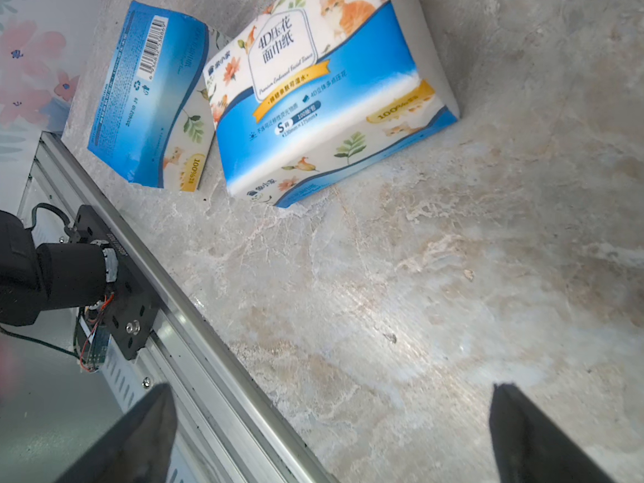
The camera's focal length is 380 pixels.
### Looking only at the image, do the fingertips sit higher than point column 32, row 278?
no

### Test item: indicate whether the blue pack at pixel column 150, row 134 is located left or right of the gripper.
left

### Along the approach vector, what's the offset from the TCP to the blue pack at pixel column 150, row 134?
about 22.4cm

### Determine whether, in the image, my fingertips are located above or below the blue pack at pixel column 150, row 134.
below

